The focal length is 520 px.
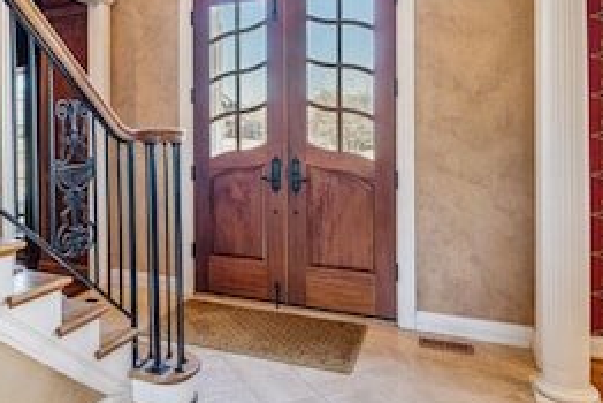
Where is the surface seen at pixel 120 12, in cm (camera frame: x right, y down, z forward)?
(-141, -146, 363)

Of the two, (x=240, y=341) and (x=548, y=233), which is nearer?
(x=548, y=233)

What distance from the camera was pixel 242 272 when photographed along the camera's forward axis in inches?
147

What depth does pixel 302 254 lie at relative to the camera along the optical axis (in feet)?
11.8

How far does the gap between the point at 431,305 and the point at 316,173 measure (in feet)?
3.45

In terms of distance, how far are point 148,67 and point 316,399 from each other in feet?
8.22

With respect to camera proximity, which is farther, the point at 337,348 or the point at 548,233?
the point at 337,348

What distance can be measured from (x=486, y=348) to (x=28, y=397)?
2476 millimetres

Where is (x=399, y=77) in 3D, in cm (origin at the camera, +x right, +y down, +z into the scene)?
(57, -80, 328)

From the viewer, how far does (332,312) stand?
142 inches

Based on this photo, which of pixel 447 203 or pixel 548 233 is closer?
pixel 548 233

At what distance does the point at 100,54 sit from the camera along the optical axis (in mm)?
3542

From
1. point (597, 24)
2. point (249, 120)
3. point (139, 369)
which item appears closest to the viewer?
point (139, 369)

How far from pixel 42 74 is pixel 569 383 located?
3592mm

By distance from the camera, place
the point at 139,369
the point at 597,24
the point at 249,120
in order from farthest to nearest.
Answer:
the point at 249,120 > the point at 597,24 > the point at 139,369

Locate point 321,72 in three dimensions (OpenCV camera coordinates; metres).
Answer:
(0.10, -0.88, 3.41)

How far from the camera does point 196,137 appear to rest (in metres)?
3.68

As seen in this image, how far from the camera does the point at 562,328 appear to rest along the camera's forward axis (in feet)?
8.73

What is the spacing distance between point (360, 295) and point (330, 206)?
1.97 ft

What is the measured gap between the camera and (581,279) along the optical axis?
2634mm

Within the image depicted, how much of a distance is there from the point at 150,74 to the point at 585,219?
9.20 feet

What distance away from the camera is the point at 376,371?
289 cm

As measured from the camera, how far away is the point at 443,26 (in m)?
3.19
